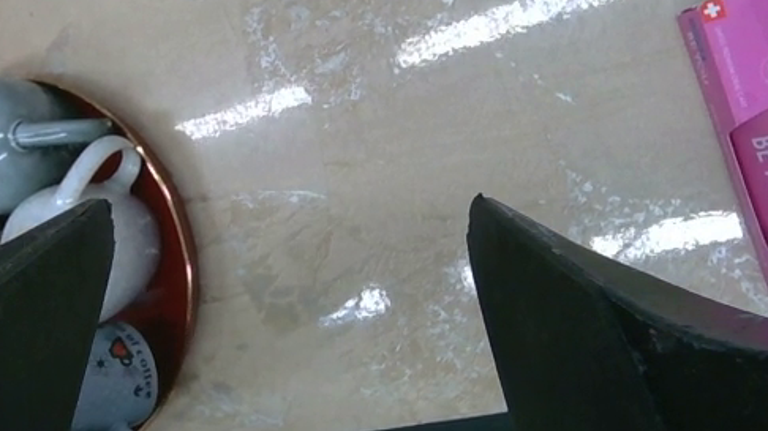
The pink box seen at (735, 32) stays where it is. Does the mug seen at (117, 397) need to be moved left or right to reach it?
right
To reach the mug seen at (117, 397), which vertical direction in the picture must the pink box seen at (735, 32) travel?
down
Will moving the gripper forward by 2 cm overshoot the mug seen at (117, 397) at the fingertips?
no
